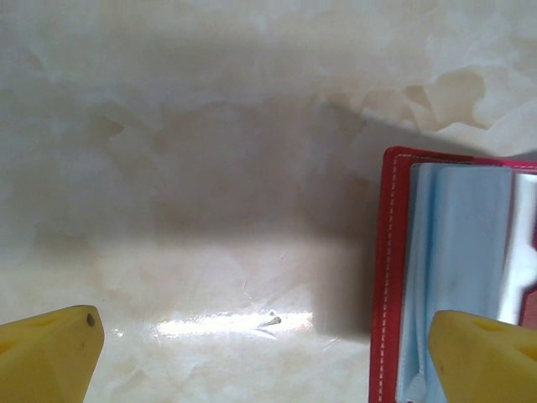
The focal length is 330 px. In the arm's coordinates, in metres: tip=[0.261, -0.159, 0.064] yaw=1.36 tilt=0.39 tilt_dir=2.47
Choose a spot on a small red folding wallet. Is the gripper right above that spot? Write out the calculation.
Small red folding wallet: pixel (399, 159)
Where the gripper would land: (243, 269)
Offset right in the picture ≈ 0.060 m
Offset up in the picture ≈ 0.048 m
Picture right, in the arm's axes = (cos(yaw), sin(yaw)) = (cos(1.36), sin(1.36)) = (0.209, 0.978)
Picture up, in the arm's axes = (-sin(yaw), cos(yaw)) = (-0.978, 0.209)
Move = offset right × picture right + offset up × picture up = 0.060 × (0.209, 0.978) + 0.048 × (-0.978, 0.209) = (-0.034, 0.069) m
Target = tip + move = (0.261, -0.159) + (-0.034, 0.069) = (0.227, -0.090) m
Length of the move = √((-0.034)² + 0.069²) = 0.077 m
Lined up (within 0.02 m)? 0.077 ≥ 0.02, so no
